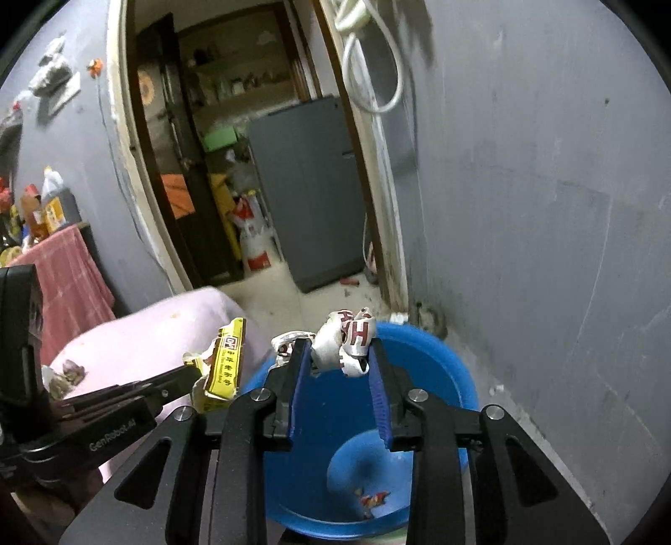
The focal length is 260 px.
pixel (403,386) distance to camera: 83mm
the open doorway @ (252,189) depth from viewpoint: 1597mm
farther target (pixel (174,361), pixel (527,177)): pixel (527,177)
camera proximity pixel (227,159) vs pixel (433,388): pixel (433,388)
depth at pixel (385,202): 777mm
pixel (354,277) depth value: 1300mm
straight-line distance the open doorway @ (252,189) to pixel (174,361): 1579mm
